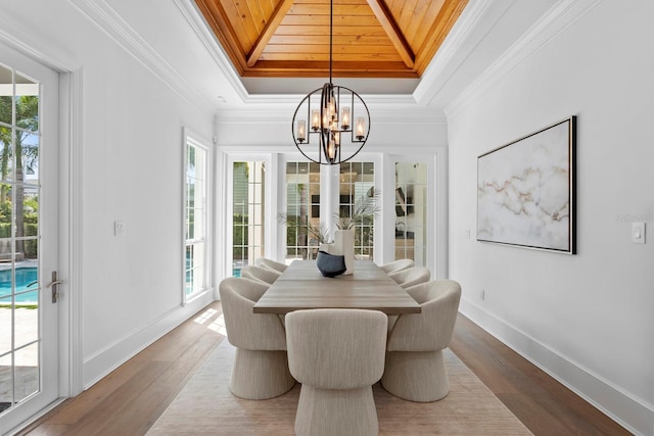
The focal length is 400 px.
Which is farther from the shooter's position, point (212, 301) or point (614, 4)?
point (212, 301)

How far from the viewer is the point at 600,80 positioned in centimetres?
254

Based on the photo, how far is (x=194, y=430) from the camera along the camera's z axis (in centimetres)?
220

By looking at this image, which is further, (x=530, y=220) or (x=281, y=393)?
(x=530, y=220)

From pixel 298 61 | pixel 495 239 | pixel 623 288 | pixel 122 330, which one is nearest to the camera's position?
pixel 623 288

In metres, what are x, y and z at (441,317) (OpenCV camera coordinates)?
(0.70, 0.60, 2.41)

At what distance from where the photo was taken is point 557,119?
9.86 ft

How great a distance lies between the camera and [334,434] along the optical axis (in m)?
2.03

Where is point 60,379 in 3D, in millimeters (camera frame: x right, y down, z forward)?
(-1728, 1048, 2570)

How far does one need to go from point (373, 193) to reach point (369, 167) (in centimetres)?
38

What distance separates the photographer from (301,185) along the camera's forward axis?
226 inches

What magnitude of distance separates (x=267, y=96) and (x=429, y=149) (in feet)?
7.72

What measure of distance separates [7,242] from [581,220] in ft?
11.7

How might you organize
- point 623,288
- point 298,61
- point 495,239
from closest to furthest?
point 623,288
point 495,239
point 298,61

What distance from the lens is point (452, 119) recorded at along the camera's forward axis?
17.6 feet

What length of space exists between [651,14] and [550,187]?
1266 millimetres

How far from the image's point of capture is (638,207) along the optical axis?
224 cm

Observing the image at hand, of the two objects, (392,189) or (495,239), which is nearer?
(495,239)

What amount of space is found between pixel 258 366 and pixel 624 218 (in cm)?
241

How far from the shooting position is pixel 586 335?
104 inches

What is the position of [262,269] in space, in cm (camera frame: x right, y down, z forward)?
(-58, 46, 354)

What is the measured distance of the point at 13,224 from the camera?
2.23 meters

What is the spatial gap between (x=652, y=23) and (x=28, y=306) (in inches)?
152
